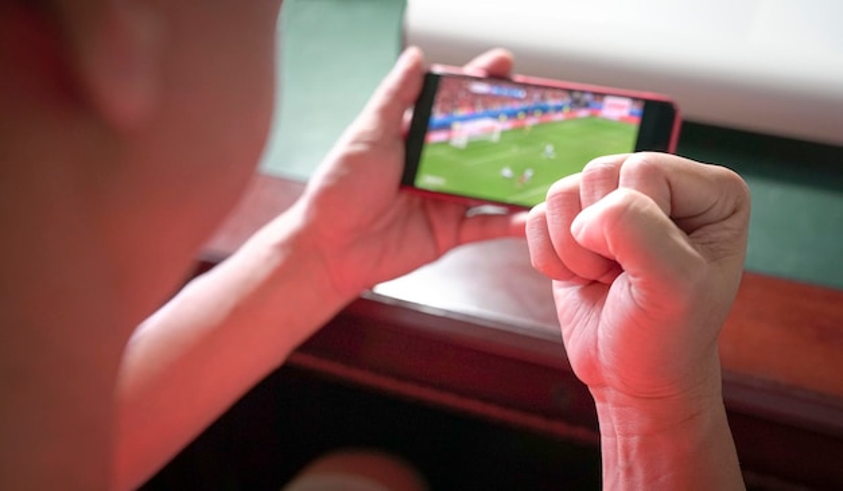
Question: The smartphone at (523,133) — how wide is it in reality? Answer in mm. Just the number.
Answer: 70

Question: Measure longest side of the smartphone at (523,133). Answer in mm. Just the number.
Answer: 148

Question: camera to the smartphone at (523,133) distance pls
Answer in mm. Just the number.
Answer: 623

